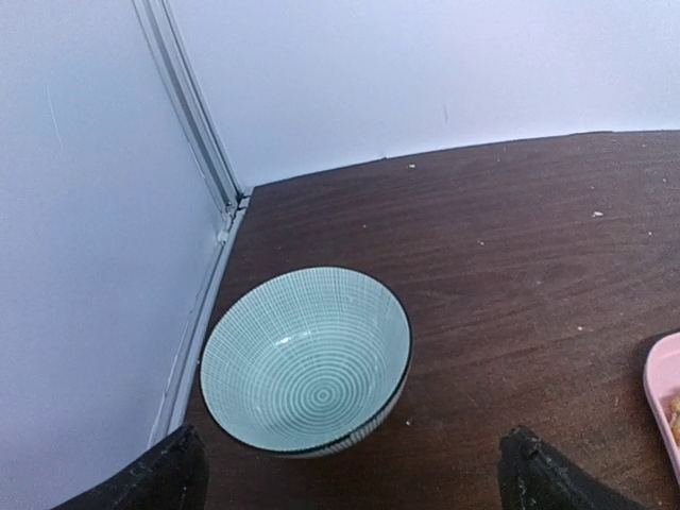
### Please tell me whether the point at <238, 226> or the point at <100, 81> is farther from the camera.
The point at <238, 226>

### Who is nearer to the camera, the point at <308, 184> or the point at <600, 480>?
The point at <600, 480>

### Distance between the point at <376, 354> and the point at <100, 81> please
~0.328m

